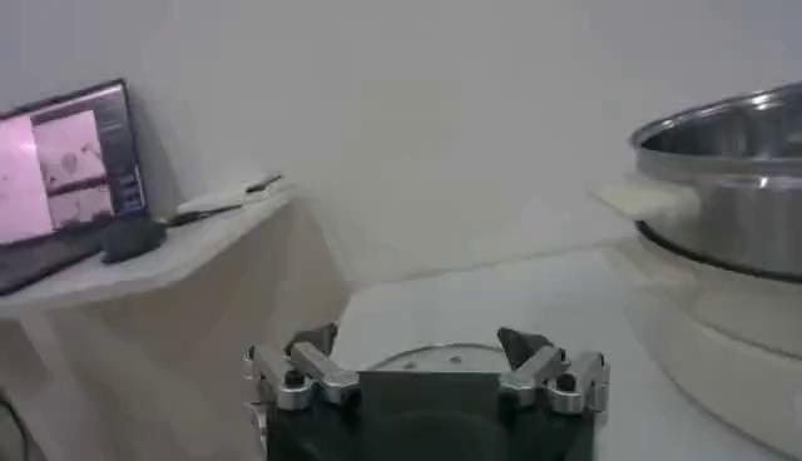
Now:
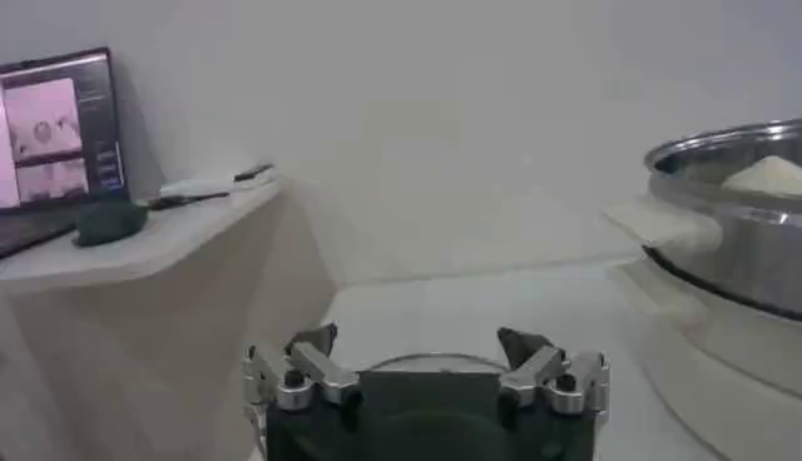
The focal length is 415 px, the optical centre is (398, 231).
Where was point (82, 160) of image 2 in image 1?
[106, 186]
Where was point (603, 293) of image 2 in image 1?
[611, 276]
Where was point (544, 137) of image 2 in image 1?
[542, 127]
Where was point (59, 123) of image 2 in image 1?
[84, 152]
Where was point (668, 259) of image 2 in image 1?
[657, 234]
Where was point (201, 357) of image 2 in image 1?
[228, 366]
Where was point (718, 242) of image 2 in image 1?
[697, 210]
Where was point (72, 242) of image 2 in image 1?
[100, 260]
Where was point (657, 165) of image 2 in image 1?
[643, 144]
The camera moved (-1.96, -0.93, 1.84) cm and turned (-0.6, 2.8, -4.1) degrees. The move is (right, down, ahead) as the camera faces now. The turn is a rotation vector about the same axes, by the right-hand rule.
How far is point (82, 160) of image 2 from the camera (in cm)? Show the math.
Match in image 1: (106, 186)
Lens distortion: small
Without the rotation = (106, 186) rotated by (0.6, -2.8, 4.1) degrees = (78, 158)
Shift in x = 78 - 82 = -4 px, too small to triangulate
Depth ≈ 65.7 cm
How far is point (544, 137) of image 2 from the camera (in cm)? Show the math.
Match in image 1: (542, 127)
Lens distortion: small
Without the rotation = (542, 127) rotated by (0.6, -2.8, 4.1) degrees = (527, 134)
Shift in x = 527 - 544 = -17 px
Pixels from centre = 527 - 398 = 129 px
Depth = (focal length · move right - pixels from centre · move ahead) / shift = (415 · (-1.96) - 129 · 1.84) / (-17) = (-813.4 - 237.36) / (-17) = -1050.76 / (-17) = 61.8 cm
